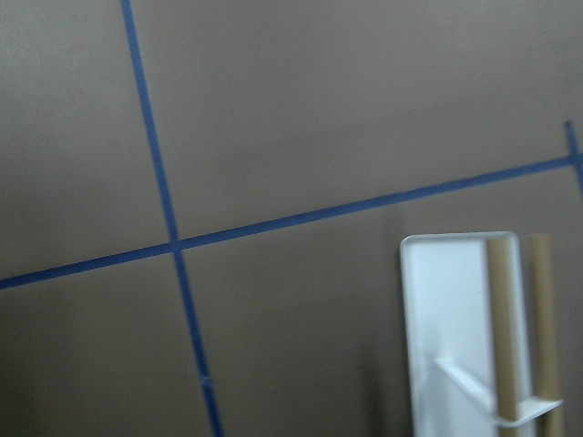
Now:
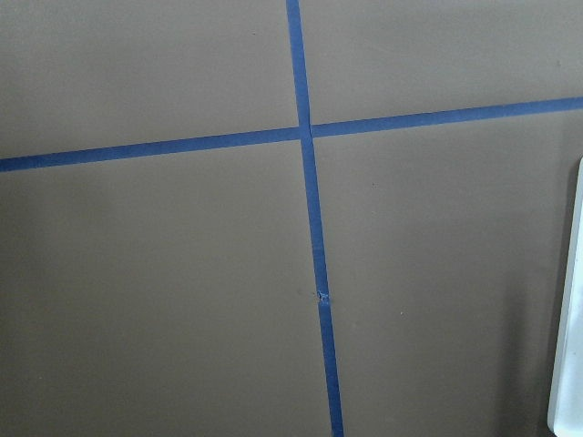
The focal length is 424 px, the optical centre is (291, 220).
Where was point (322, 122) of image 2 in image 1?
[188, 237]
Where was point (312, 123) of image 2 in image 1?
[181, 238]
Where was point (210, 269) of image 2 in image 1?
[112, 363]
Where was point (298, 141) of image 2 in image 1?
[171, 254]
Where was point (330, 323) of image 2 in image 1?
[212, 401]
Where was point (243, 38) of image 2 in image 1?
[123, 182]
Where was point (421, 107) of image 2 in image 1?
[264, 217]
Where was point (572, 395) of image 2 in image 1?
out of view
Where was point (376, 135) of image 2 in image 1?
[232, 242]
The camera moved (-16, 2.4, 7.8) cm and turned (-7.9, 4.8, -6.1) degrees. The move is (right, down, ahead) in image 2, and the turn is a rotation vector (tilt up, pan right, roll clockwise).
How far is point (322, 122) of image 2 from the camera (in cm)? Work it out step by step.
Match in image 1: (188, 237)
Lens distortion: small
With the camera's turn undone = (188, 237) rotated by (7.9, -4.8, 6.1) degrees = (151, 165)
Shift in x = 151 - 322 = -171 px
Pixels from centre = 151 - 291 = -140 px
Depth = (focal length * move right - pixels from centre * move ahead) / shift = (424 * (-16) - (-140) * 7.8) / (-171) = (-6784 - (-1092)) / (-171) = -5692 / (-171) = 33.3 cm
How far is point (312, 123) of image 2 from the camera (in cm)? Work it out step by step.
Match in image 1: (181, 238)
Lens distortion: small
With the camera's turn undone = (181, 238) rotated by (7.9, -4.8, 6.1) degrees = (143, 165)
Shift in x = 143 - 312 = -169 px
Pixels from centre = 143 - 291 = -148 px
Depth = (focal length * move right - pixels from centre * move ahead) / shift = (424 * (-16) - (-148) * 7.8) / (-169) = (-6784 - (-1154.4)) / (-169) = -5629.6 / (-169) = 33.3 cm
